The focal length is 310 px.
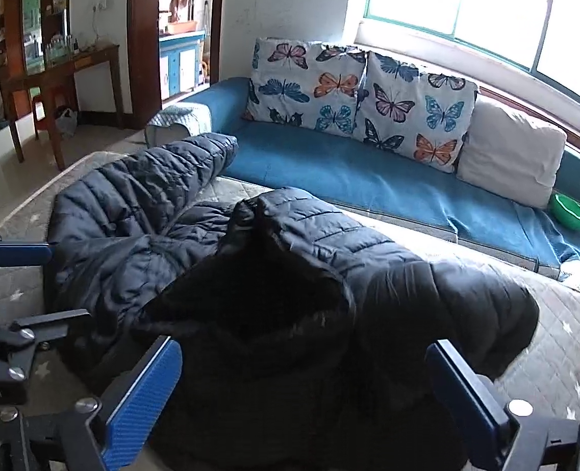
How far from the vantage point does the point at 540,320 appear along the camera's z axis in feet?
1.130

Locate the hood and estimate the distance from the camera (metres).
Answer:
[259,294], 0.216 metres

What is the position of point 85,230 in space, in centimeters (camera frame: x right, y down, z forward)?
(-19.8, -0.6, 26.0)

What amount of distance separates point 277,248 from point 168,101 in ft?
10.170

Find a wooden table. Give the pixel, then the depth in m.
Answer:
[60, 76], 1.514 m

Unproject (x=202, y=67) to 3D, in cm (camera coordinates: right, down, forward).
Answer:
(-101.4, -193.0, 318.0)

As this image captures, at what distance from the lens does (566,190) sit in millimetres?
1228

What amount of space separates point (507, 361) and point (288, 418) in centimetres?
16.8

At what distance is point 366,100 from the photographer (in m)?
1.423

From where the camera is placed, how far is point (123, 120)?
234.4 cm

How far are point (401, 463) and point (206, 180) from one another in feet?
1.409

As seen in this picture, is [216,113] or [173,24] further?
[173,24]

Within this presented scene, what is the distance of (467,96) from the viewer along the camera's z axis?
1.218 m

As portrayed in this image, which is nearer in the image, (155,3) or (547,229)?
(547,229)

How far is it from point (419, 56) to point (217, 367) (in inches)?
89.09

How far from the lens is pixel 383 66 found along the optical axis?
1325 millimetres

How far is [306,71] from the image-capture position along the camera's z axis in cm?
144.5

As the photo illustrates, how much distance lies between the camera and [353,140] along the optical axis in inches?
59.88

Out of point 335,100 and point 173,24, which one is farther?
point 173,24
